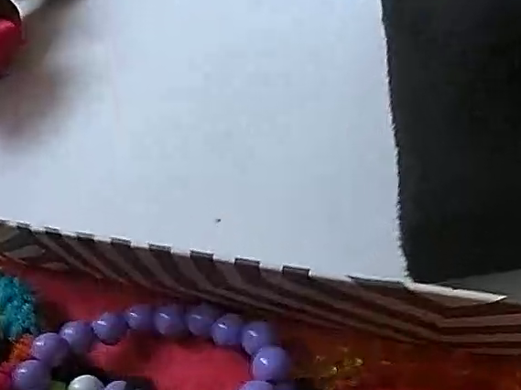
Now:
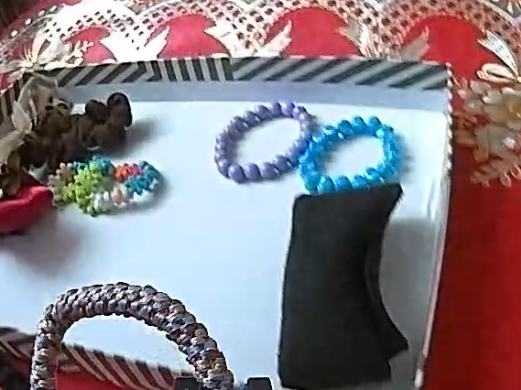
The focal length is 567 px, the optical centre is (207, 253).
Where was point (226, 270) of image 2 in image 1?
[286, 93]
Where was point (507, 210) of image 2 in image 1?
out of view
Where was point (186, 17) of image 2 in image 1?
out of view
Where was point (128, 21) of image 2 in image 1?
out of view
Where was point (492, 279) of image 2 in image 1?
out of view
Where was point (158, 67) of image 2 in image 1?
out of view
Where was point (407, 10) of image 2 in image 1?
out of view
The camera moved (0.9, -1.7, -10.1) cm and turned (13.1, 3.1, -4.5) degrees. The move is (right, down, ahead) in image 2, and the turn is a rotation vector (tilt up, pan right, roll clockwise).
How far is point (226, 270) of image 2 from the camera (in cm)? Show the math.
In image 1: (286, 93)
Lens distortion: too large to triangulate
Depth by eye ≈ 28.8 cm
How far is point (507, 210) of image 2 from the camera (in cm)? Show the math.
In image 1: out of view, so can't triangulate
Depth by eye ≈ 27.2 cm
